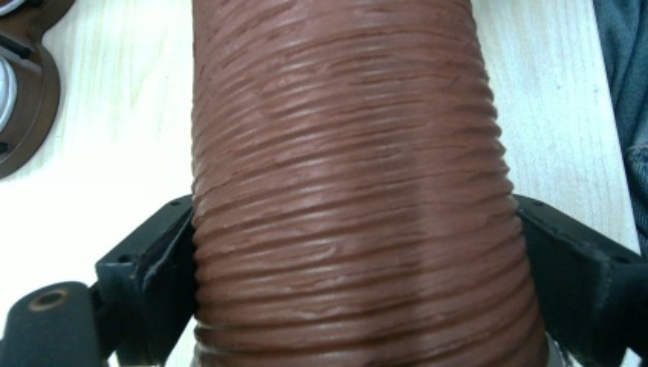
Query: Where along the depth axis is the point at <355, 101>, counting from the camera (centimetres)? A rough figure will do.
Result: ~5 cm
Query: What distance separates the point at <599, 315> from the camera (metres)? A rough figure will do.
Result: ~0.06 m
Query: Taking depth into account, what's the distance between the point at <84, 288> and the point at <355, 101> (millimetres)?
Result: ~59 mm
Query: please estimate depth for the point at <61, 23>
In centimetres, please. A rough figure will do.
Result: ~23 cm
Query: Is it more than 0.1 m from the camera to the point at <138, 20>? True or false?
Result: true
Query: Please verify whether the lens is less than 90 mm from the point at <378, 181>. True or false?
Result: true
